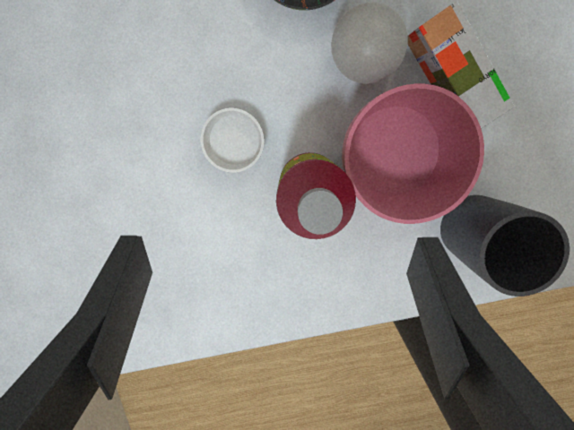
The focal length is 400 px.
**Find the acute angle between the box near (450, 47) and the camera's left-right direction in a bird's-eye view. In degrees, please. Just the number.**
56

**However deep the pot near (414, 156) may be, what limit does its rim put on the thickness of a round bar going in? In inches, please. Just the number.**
4

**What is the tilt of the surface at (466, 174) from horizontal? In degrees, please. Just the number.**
87

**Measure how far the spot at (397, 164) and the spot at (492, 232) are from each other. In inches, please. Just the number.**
5

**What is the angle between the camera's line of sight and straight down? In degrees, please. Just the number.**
12

